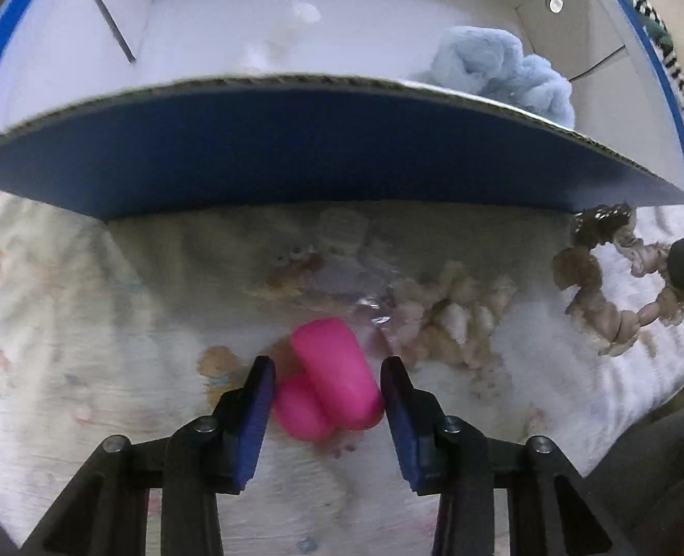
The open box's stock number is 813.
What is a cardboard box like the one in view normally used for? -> It is normally used for storing or carrying things.
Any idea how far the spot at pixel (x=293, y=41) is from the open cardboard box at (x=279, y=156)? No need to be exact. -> Just about 13 cm.
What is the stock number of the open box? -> 813
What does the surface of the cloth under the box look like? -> It is a wrinkled, off-white cloth with faint coloured blotches.
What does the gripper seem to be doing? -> Picking up a bright pink object
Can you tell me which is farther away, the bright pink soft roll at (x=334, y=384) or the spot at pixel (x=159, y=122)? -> The bright pink soft roll at (x=334, y=384).
